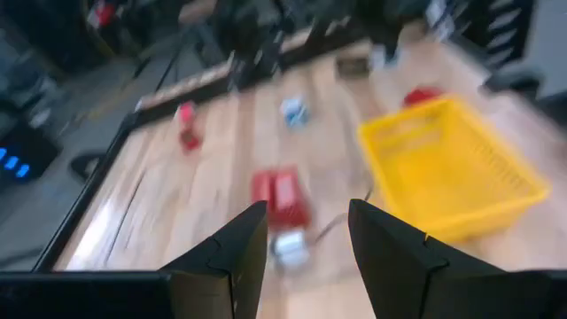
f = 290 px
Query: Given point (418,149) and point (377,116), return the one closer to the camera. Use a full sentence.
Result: Of point (418,149) and point (377,116), the camera is closer to point (418,149).
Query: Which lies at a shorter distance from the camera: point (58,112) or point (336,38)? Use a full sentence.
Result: Comparing point (58,112) and point (336,38), the smaller distance from the camera belongs to point (336,38).
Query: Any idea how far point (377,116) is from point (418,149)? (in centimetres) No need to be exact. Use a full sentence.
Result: The straight-line distance between point (377,116) and point (418,149) is 10 centimetres.
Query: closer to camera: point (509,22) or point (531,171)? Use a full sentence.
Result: Of the two, point (509,22) and point (531,171), the one nearest the camera is point (531,171).
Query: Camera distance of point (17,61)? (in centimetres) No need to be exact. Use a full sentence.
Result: Relative to the camera, point (17,61) sits at a depth of 399 centimetres.
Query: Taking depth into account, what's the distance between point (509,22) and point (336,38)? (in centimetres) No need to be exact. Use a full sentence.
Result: The straight-line distance between point (509,22) and point (336,38) is 38 centimetres.
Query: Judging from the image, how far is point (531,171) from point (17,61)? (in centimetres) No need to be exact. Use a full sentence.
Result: Taking depth into account, point (531,171) and point (17,61) are 565 centimetres apart.
